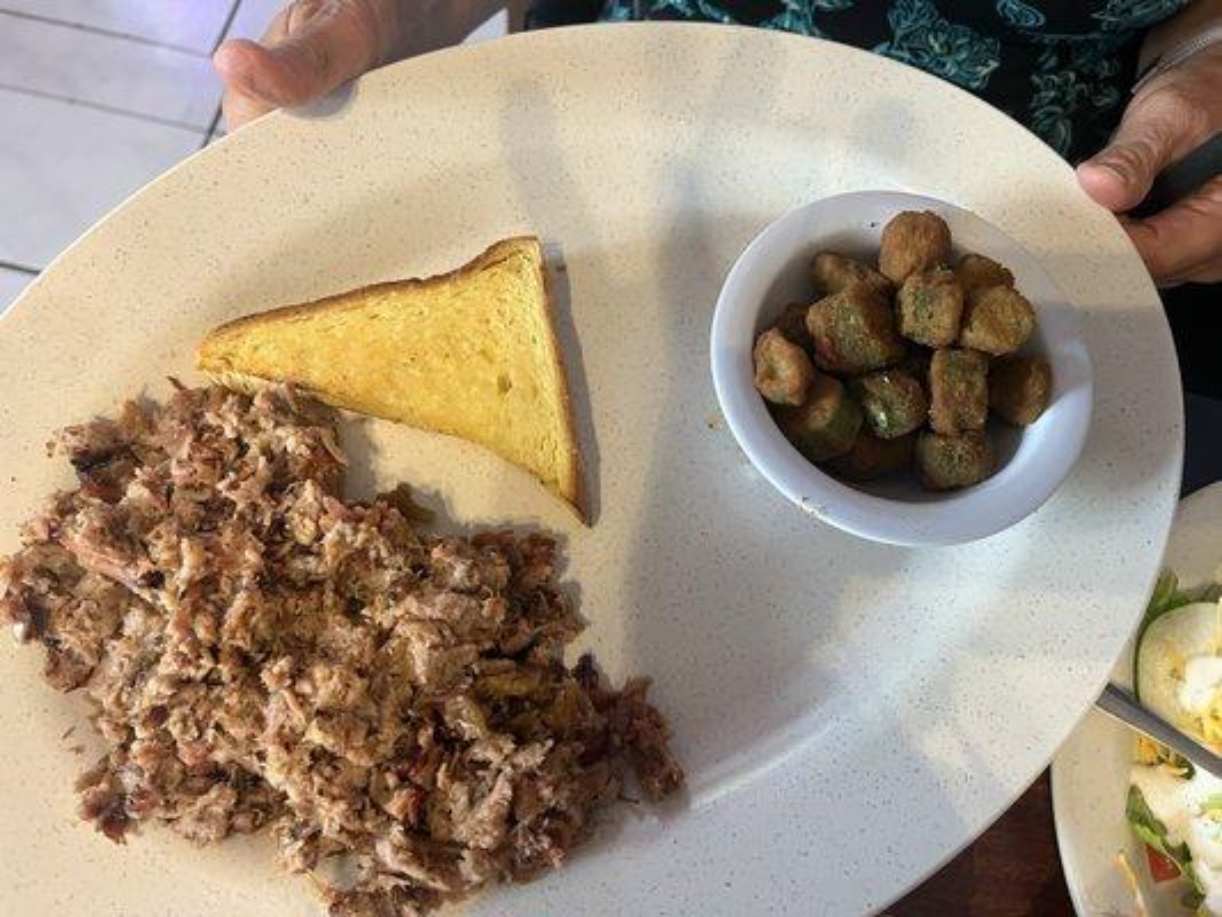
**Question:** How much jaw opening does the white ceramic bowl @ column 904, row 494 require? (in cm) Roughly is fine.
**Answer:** Around 11 cm

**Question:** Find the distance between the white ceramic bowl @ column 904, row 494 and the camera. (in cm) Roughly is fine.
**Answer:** Around 49 cm

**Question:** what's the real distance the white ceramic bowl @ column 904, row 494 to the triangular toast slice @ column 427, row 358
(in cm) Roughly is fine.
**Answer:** Around 15 cm

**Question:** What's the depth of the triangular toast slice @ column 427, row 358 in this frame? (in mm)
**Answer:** Around 523 mm

